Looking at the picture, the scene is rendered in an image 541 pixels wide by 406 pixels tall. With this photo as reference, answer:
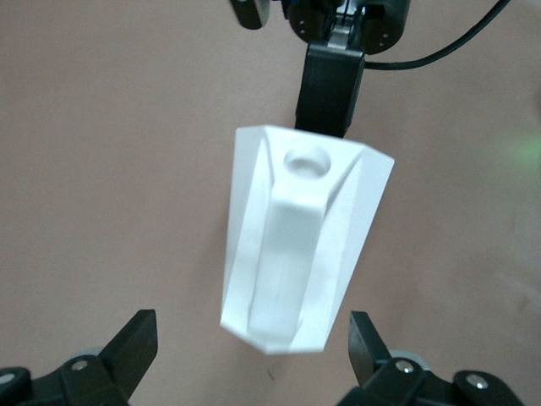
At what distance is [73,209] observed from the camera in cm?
50.9

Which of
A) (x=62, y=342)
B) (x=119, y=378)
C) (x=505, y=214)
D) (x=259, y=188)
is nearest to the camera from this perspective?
(x=119, y=378)

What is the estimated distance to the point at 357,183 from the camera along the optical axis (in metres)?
0.205

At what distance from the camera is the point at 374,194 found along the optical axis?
0.218m

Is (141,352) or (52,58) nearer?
(141,352)

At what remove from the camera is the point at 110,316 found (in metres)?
0.503

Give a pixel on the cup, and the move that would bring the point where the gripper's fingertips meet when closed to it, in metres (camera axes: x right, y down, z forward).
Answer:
(300, 255), offset (0.026, -0.034, 0.028)

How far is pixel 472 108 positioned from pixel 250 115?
40.0 centimetres

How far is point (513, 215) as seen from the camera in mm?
580

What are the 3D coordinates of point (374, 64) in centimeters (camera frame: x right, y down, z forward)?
(16.3, -22.7, 52.1)

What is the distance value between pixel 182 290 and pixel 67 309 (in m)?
0.175

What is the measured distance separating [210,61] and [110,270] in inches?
14.77

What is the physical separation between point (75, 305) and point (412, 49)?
0.708 m

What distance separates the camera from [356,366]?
13.7 cm

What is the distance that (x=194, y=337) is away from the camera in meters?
0.512

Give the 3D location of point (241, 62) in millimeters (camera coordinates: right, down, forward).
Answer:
(-54, -244, 552)

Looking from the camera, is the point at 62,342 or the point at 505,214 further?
the point at 505,214

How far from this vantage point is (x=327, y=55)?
22.1 centimetres
